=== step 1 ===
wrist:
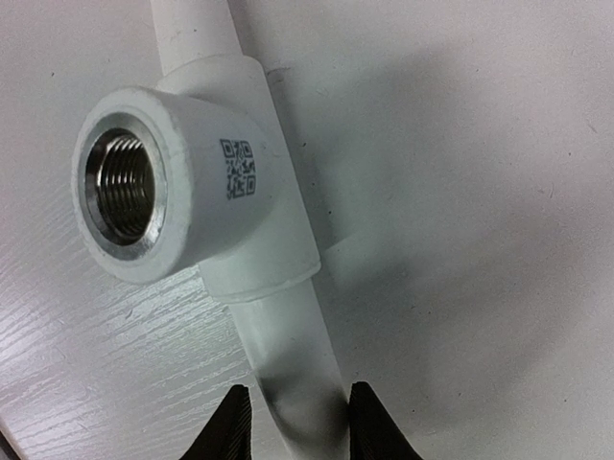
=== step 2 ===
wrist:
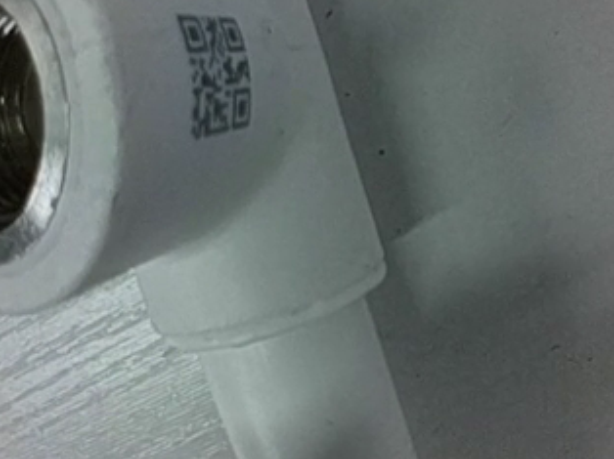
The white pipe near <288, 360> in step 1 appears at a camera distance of 8.4 centimetres.
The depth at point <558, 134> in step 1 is 10.5 centimetres.
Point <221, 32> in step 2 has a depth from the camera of 6.3 centimetres.
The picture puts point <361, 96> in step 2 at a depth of 10.7 centimetres.
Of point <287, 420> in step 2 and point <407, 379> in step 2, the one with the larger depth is point <407, 379> in step 2.
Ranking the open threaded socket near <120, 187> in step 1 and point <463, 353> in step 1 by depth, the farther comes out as point <463, 353> in step 1.
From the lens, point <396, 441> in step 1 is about 6.2 centimetres away.
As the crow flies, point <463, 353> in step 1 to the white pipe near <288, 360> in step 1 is 7.3 centimetres.
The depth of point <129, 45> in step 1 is 10.4 centimetres.
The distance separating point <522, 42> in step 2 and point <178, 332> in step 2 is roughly 7.1 centimetres.
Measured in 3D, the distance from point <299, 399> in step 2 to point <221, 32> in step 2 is 4.7 centimetres.
